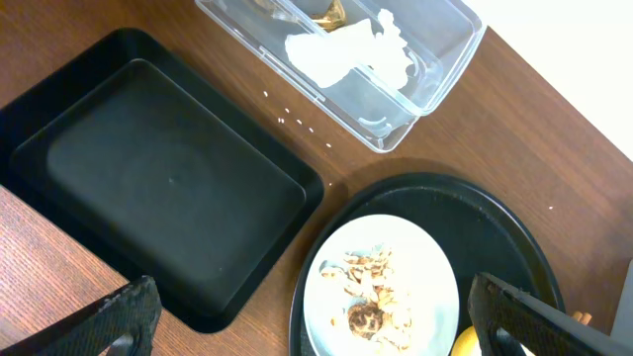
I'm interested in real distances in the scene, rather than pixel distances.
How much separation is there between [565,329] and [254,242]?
306mm

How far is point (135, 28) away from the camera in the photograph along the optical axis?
0.330 m

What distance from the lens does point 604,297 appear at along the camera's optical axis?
1.533ft

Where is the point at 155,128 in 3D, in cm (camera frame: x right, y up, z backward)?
(-17.3, 5.4, -34.2)

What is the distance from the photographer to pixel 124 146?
328 millimetres

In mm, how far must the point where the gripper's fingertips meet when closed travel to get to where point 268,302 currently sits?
261

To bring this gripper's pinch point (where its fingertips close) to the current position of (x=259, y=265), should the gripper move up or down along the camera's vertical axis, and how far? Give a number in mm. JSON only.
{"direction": "down", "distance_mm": 57}

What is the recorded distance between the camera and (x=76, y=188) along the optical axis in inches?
12.10

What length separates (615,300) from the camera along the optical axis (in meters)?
0.472

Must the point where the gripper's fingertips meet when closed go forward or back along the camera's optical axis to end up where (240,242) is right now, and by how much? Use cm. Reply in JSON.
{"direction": "forward", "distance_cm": 24.3}

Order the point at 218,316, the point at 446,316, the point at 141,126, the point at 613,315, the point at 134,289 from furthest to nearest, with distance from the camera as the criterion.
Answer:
1. the point at 613,315
2. the point at 446,316
3. the point at 141,126
4. the point at 218,316
5. the point at 134,289

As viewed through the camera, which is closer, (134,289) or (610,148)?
(134,289)

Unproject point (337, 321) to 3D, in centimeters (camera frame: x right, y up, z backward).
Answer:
(2.2, -15.1, -33.7)

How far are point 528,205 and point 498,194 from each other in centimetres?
5.5

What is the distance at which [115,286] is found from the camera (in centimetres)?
29.7

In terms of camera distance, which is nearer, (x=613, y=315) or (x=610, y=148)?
(x=613, y=315)

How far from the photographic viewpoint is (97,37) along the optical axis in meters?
0.350

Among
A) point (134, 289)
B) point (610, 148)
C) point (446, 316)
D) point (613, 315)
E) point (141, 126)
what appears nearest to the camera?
point (134, 289)

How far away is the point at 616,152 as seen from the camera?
556 millimetres

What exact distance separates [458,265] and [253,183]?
0.276 m

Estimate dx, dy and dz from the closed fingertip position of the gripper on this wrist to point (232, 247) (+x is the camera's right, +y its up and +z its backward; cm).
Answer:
(-8.7, -3.8, -24.0)

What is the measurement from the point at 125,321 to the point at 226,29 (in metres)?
0.392

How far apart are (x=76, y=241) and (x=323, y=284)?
23.3cm

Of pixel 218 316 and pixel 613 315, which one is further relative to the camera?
pixel 613 315

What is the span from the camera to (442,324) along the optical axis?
14.44 inches

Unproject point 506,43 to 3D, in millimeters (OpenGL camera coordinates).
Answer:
(324, 232, -543)

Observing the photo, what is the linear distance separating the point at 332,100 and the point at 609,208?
19.37 inches
